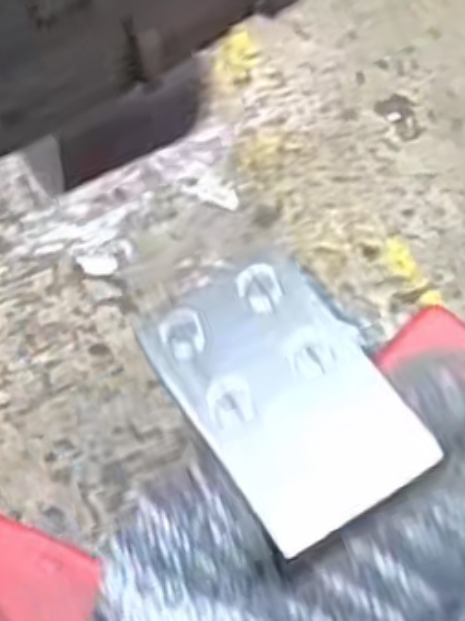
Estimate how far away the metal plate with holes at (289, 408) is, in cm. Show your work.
Endpoints: (209, 282), (368, 511)
True span ≈ 7.6 cm
Span in pixels = √((368 - 209)² + (511 - 282)²) = 279 px
Focal length ≈ 1120 px
Distance from the camera = focal length × true span / span in pixels = 1120 × 7.6 / 279 = 30.5 cm
